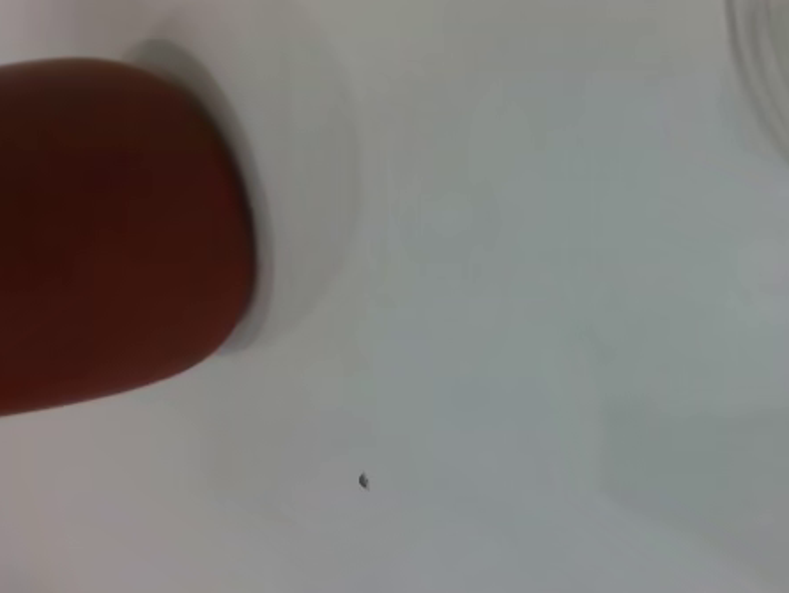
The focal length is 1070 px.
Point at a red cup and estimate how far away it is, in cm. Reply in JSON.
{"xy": [119, 252], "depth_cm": 27.0}
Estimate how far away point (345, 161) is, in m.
0.269
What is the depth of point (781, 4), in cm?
17.9
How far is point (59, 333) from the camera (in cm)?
26.5
